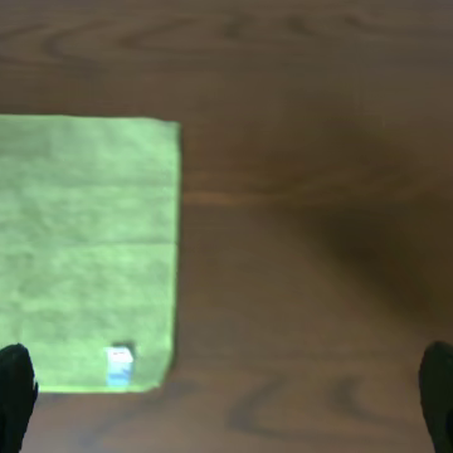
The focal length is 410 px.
Q1. Horizontal alignment with the cloth @ (29, 256) requires moving which way, left or right? Tell me briefly.
A1. Should be left.

